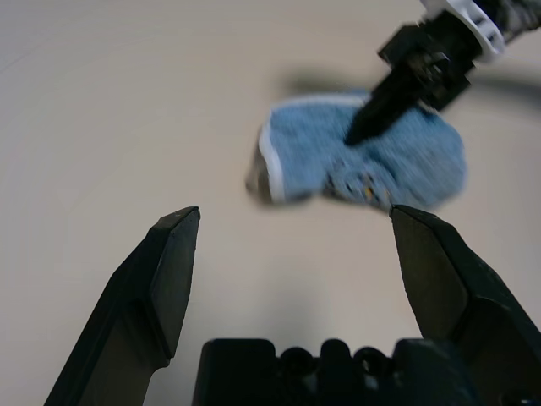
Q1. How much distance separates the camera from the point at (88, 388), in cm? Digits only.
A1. 6.0

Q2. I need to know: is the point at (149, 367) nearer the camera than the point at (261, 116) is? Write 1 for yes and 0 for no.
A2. 1

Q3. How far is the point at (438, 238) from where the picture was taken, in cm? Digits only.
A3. 9.1

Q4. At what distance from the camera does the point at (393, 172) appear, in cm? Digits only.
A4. 26.1

